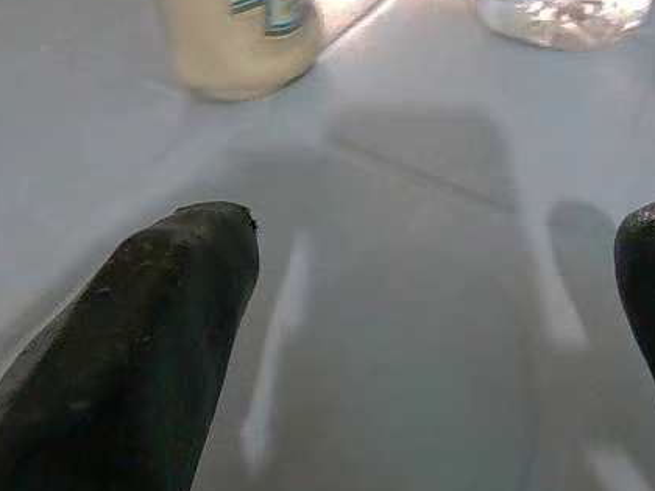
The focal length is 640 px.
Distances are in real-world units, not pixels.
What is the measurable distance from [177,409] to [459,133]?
12.2 cm

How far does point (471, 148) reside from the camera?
0.552ft

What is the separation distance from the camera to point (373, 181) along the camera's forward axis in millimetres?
165

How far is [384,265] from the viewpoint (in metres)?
0.143

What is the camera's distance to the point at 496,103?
0.182m

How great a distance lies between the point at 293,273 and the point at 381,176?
0.038 metres

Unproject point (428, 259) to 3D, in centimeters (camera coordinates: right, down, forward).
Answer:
(2.3, 0.3, 14.3)

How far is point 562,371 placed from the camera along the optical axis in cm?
11.7

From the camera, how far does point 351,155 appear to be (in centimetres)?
17.4

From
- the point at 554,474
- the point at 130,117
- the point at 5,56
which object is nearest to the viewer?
the point at 554,474

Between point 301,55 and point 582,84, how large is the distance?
0.281ft

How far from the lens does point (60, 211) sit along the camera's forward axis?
17.5cm

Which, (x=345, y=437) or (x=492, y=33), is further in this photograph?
(x=492, y=33)

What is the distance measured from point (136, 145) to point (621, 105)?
14.2 centimetres

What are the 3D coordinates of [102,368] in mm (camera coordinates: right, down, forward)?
(-21, 12, 64)

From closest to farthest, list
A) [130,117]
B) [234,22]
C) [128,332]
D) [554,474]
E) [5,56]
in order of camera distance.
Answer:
[128,332] → [554,474] → [234,22] → [130,117] → [5,56]

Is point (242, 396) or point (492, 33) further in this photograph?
point (492, 33)

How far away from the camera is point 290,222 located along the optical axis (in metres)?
0.158

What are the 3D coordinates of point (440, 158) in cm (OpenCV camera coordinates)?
(3.0, -2.3, 16.7)

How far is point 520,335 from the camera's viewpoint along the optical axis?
124mm

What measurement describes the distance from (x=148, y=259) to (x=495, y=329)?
0.074 m

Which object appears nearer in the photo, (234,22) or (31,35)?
(234,22)

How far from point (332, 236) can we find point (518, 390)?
0.189 feet
